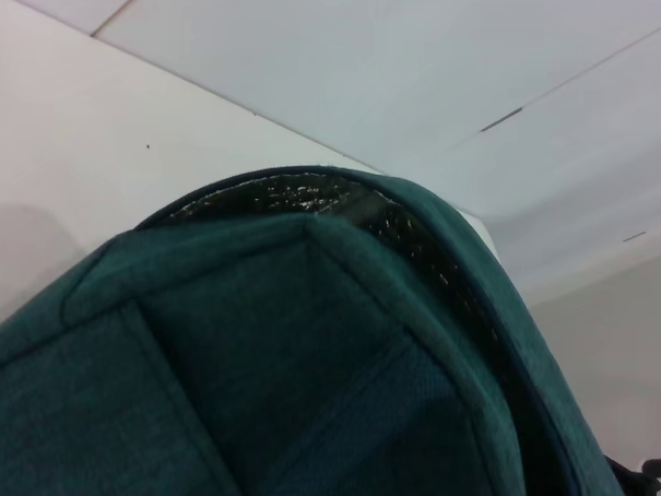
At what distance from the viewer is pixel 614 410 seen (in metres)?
1.561

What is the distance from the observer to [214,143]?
463 millimetres

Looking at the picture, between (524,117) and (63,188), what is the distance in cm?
46.4

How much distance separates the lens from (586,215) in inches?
40.37

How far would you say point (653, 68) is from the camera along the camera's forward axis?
0.635 meters

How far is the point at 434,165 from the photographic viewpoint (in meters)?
0.697

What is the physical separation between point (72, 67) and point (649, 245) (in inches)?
49.95

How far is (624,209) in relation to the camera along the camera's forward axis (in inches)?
41.48

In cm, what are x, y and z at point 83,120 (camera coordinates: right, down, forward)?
(-13.5, -7.0, 36.7)

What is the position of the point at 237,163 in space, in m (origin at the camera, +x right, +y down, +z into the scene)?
(-0.067, -0.061, 0.478)

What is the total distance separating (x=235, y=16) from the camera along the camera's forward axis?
41.2cm

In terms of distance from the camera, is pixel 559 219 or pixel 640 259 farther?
pixel 640 259

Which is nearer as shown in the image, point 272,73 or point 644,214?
point 272,73

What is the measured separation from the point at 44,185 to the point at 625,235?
1.117m

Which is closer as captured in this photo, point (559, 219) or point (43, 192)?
point (43, 192)

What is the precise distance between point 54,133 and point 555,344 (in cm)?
147.5

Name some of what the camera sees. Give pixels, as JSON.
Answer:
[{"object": "bag", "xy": [256, 400]}]

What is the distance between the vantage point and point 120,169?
0.376 metres
